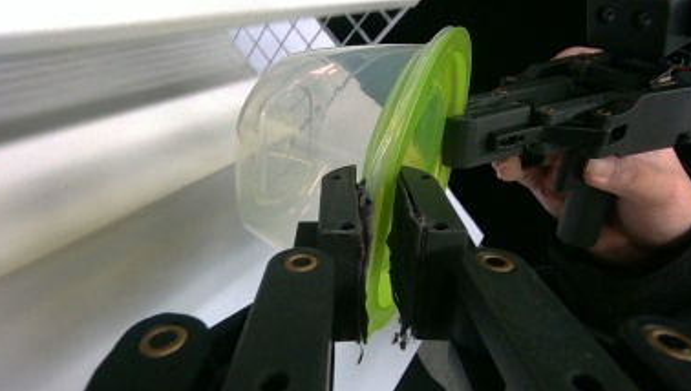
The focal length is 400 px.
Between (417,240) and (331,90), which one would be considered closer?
(417,240)

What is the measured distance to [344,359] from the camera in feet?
1.144

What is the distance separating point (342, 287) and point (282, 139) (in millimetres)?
92

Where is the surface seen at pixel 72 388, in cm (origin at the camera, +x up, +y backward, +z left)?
(-11.4, -23.1, 16.1)

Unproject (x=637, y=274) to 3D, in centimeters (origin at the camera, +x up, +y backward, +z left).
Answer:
(-5.3, -26.8, -19.5)

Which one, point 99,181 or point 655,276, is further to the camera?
point 99,181

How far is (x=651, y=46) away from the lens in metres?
0.191

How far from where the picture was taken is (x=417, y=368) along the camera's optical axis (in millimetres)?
441

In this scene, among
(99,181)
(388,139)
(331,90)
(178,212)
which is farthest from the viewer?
(178,212)

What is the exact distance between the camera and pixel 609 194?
0.779 ft

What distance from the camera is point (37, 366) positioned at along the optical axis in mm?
226

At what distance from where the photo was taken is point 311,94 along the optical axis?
0.150 metres

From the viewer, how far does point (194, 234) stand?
0.318 metres

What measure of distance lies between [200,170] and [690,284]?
35.6 cm

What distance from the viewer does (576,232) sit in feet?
0.833

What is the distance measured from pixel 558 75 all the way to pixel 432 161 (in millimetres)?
102

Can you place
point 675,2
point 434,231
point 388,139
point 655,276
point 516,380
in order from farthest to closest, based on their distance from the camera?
point 655,276, point 675,2, point 388,139, point 434,231, point 516,380

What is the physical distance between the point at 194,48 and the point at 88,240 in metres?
0.218

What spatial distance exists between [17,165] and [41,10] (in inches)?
7.61

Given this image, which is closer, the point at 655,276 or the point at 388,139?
the point at 388,139

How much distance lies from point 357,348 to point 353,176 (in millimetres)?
293

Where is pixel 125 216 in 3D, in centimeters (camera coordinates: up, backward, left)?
(-1.5, -28.3, 15.9)

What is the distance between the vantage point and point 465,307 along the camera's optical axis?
7.3 centimetres
